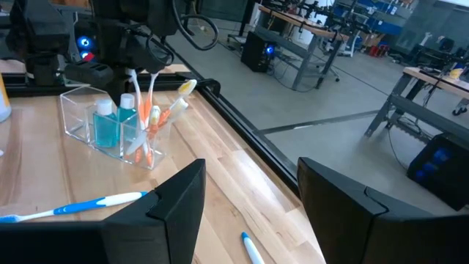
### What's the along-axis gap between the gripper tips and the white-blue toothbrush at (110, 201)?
7.3 inches

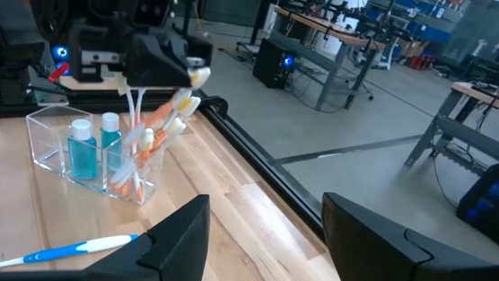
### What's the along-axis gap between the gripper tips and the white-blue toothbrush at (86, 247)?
7.2 inches

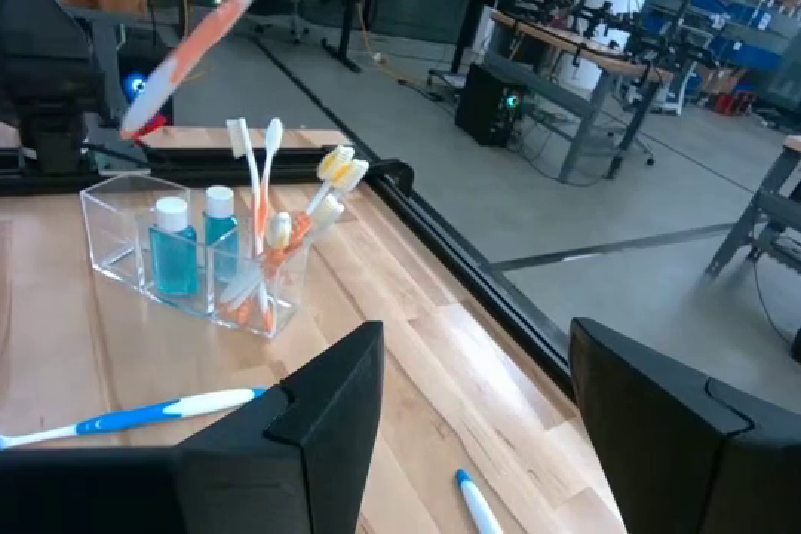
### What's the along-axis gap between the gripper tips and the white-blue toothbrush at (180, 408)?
7.2 inches

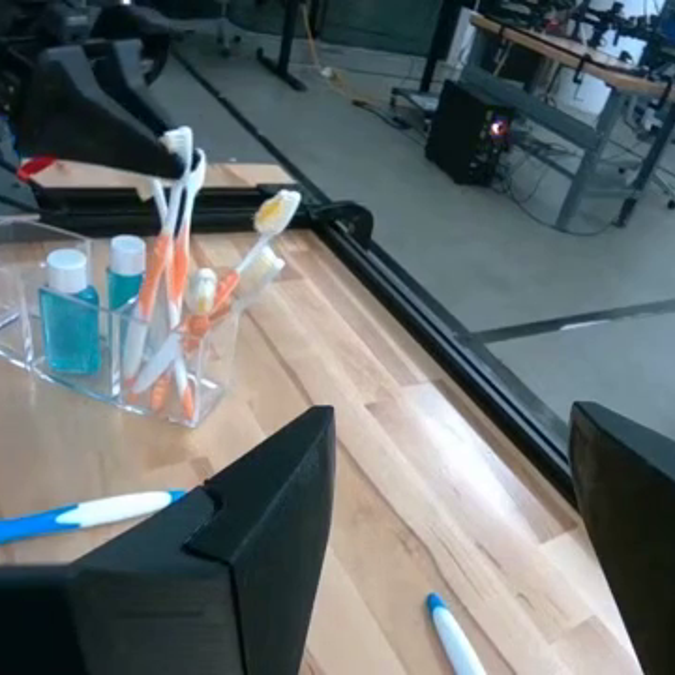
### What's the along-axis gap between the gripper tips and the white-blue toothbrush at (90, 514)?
7.3 inches

